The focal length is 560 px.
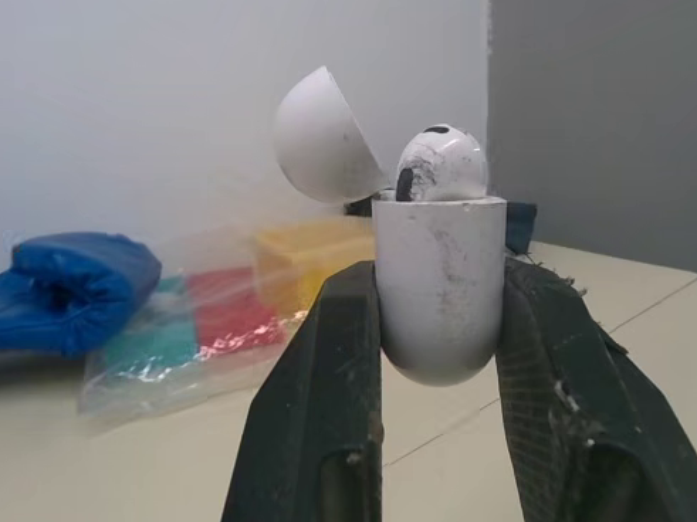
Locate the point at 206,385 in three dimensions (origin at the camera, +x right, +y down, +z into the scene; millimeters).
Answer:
(-108, 96, 444)

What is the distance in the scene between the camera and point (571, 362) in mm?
65

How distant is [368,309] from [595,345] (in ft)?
0.099

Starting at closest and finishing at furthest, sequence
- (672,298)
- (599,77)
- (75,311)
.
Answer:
(75,311)
(672,298)
(599,77)

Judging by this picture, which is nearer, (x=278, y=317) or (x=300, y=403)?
(x=300, y=403)

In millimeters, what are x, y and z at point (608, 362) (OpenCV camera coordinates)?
(32, 12, 66)

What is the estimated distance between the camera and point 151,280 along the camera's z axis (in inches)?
20.73

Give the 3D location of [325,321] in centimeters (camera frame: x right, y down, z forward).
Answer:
(-0.3, 0.8, 7.6)

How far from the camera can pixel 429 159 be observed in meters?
0.082

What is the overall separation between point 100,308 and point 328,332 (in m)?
0.426

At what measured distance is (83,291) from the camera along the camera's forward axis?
0.457 m

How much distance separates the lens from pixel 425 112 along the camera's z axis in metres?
0.866

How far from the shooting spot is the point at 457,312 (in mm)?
81

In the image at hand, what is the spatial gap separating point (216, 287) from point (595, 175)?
611mm

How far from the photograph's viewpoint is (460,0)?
0.865 m

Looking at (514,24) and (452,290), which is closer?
(452,290)

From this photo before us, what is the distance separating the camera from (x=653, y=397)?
0.063 metres

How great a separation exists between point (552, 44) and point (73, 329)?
770 mm

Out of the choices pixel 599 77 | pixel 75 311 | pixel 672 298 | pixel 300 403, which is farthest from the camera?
pixel 599 77

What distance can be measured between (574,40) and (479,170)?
2.819ft

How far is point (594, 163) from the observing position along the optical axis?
838 millimetres

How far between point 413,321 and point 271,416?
2.7 centimetres

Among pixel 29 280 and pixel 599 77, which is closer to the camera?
pixel 29 280
